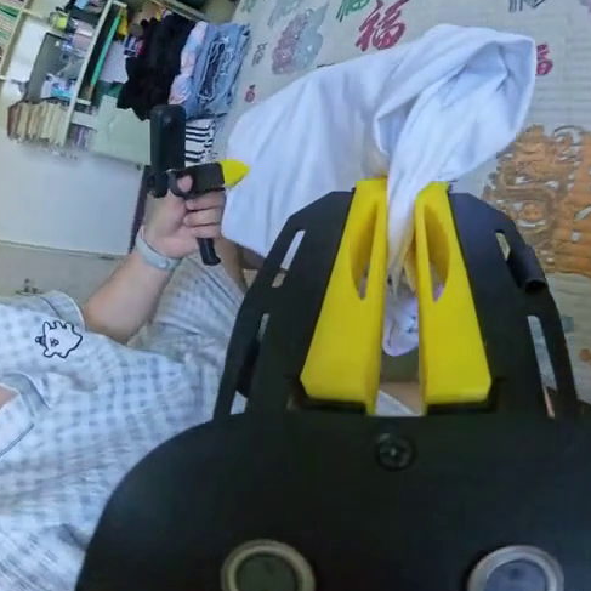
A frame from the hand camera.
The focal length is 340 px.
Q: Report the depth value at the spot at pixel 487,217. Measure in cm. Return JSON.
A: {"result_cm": 8}
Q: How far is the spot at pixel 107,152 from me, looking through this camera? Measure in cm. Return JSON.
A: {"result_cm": 185}
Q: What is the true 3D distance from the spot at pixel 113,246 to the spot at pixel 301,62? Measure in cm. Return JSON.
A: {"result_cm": 250}
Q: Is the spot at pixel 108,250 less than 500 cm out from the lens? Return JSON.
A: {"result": true}
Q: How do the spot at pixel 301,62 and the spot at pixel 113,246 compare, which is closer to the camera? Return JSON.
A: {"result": "spot at pixel 301,62"}
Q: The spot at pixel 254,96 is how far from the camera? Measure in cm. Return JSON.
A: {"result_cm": 61}
